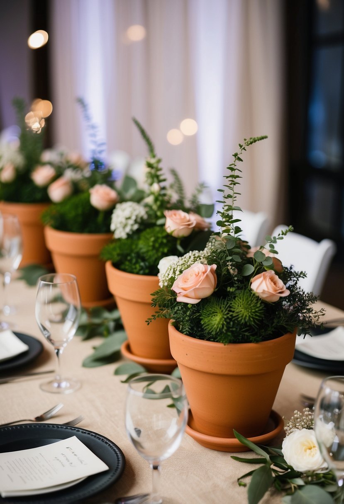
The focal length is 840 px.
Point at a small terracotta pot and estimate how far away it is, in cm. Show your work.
Position in the image: (231, 381)
Edges: (181, 377), (278, 385)
Size in pixels = sqrt((278 - 181)^2 + (385 - 377)^2) = 97 px
True size ≈ 13.3 cm
Distance = focal length * true size / size in pixels = 840 * 13.3 / 97 = 115.2 cm
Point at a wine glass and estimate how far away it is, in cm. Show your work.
Position in the image: (58, 320)
Edges: (56, 273), (60, 393)
Size in pixels = sqrt((60 - 56)^2 + (393 - 273)^2) = 120 px
True size ≈ 19.0 cm
Distance = focal length * true size / size in pixels = 840 * 19.0 / 120 = 133.0 cm
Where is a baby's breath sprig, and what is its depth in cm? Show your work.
Position in the image: (300, 420)
Edges: (285, 430), (313, 413)
Size in pixels = sqrt((313 - 285)^2 + (430 - 413)^2) = 33 px
True size ≈ 4.5 cm
Distance = focal length * true size / size in pixels = 840 * 4.5 / 33 = 114.5 cm
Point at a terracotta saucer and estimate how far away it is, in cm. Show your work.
Position in the image: (233, 442)
Edges: (191, 437), (281, 430)
Size in pixels = sqrt((281 - 191)^2 + (437 - 430)^2) = 90 px
True size ≈ 12.5 cm
Distance = focal length * true size / size in pixels = 840 * 12.5 / 90 = 116.7 cm
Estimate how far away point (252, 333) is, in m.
1.13
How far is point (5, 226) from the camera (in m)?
1.69
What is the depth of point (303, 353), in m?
1.44
